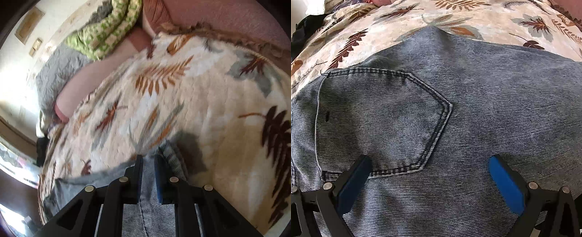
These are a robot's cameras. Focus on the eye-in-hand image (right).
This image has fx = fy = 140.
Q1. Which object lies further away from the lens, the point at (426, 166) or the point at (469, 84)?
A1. the point at (469, 84)

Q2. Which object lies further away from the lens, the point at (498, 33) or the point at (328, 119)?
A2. the point at (498, 33)

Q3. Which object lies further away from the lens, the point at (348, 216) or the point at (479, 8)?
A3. the point at (479, 8)

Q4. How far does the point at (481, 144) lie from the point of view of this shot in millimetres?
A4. 106mm

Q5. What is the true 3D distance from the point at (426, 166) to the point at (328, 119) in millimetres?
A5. 95mm

